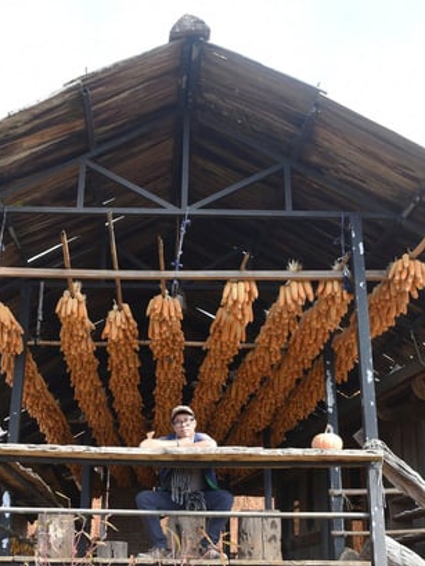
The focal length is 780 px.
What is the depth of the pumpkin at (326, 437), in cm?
700.8
